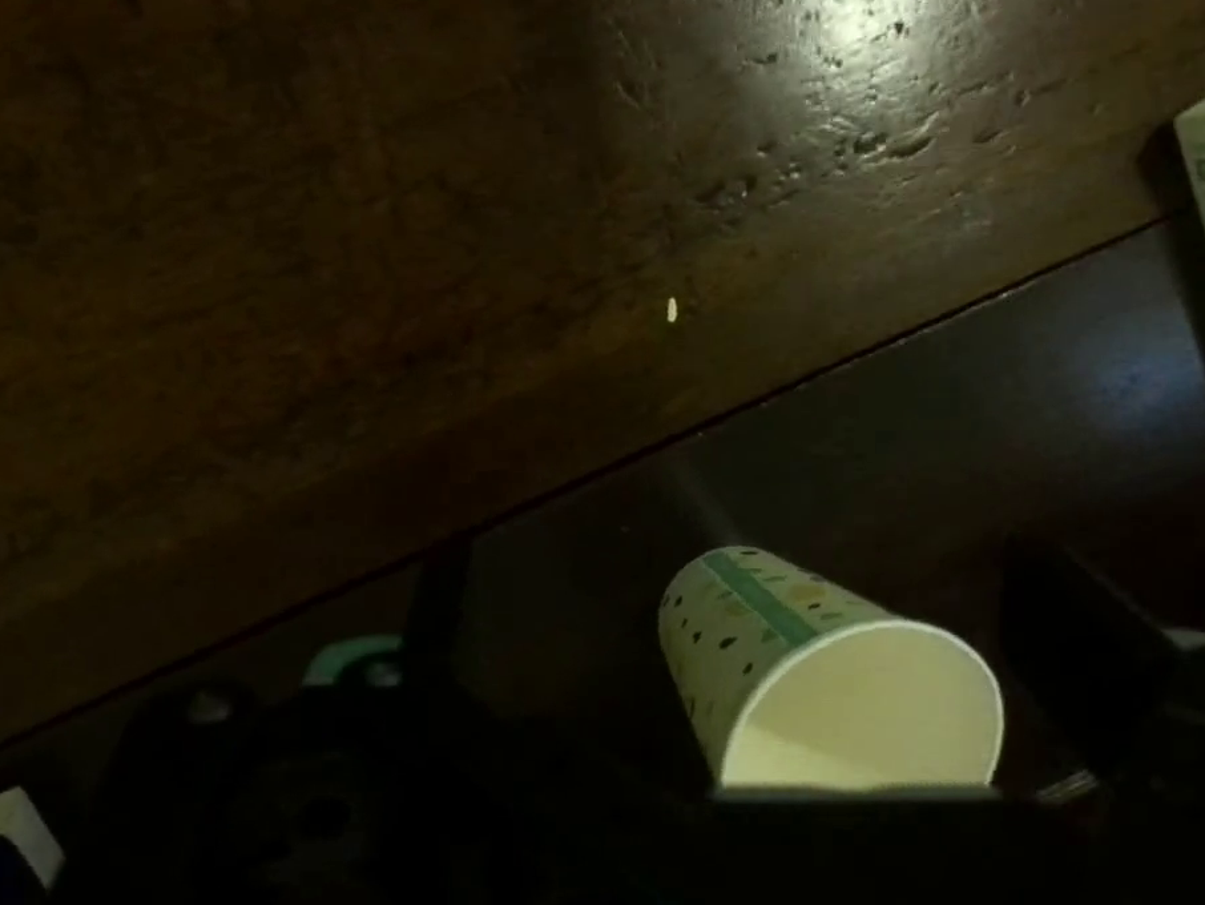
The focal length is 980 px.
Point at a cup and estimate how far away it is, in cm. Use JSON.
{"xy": [837, 695], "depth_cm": 35.6}
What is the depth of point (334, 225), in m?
0.339
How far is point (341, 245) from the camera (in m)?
0.341
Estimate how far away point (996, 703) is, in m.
0.285
